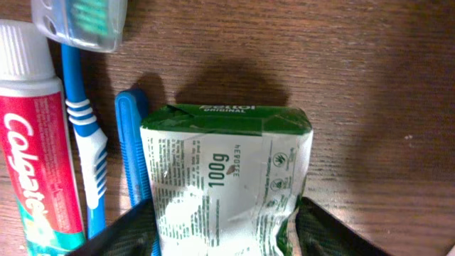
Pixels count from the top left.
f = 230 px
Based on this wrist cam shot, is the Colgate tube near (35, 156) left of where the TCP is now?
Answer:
Yep
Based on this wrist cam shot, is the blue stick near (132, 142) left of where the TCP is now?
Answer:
Yep
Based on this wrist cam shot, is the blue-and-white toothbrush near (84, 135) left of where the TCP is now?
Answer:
Yep
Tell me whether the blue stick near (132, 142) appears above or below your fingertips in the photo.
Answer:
Above
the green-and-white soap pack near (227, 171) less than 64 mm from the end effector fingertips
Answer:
Yep
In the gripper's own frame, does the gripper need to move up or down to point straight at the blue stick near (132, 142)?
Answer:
up
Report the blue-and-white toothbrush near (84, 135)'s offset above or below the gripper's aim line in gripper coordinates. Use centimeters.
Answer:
up 2.8
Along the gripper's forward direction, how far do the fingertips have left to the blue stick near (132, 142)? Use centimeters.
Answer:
1.0
